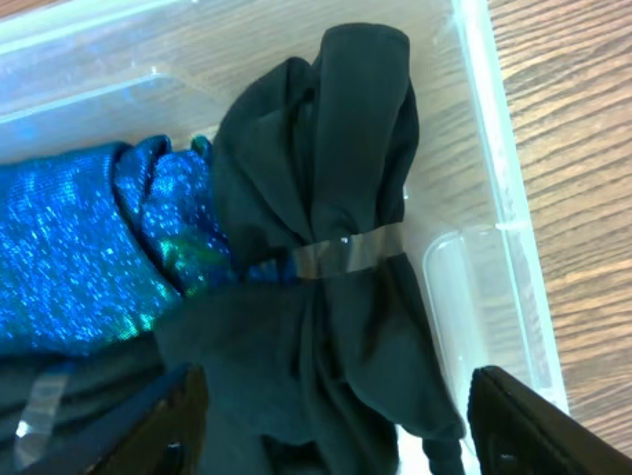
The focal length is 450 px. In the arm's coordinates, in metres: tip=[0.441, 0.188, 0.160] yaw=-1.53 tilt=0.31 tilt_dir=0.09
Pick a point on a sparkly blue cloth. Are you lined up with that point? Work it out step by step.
Sparkly blue cloth: at (57, 246)
Going straight down, the gripper lands at: (339, 308)
Gap right in the image ≈ -0.130 m
Gap up in the image ≈ 0.011 m
Image right, in the arm's axes = (cos(yaw), sin(yaw)) = (cos(-1.53), sin(-1.53)) = (0.041, -0.999)
Image up, in the arm's axes = (-sin(yaw), cos(yaw)) = (0.999, 0.041)
Move = gap right * image right + gap up * image up = -0.130 * (0.041, -0.999) + 0.011 * (0.999, 0.041) = (0.006, 0.130) m
Goal = tip + move = (0.441, 0.188) + (0.006, 0.130) = (0.447, 0.318) m
Length of the move = sqrt(0.006^2 + 0.130^2) = 0.130 m
Lined up (within 0.02 m)? 0.130 >= 0.02, so no
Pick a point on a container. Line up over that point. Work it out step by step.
Container: at (124, 65)
Going straight down, the gripper lands at: (339, 308)
Gap right in the image ≈ -0.125 m
Gap up in the image ≈ 0.105 m
Image right, in the arm's axes = (cos(yaw), sin(yaw)) = (cos(-1.53), sin(-1.53)) = (0.041, -0.999)
Image up, in the arm's axes = (-sin(yaw), cos(yaw)) = (0.999, 0.041)
Move = gap right * image right + gap up * image up = -0.125 * (0.041, -0.999) + 0.105 * (0.999, 0.041) = (0.100, 0.129) m
Goal = tip + move = (0.441, 0.188) + (0.100, 0.129) = (0.541, 0.317) m
Length of the move = sqrt(0.100^2 + 0.129^2) = 0.163 m
Lined up before the move (within 0.02 m)? 0.163 >= 0.02, so no
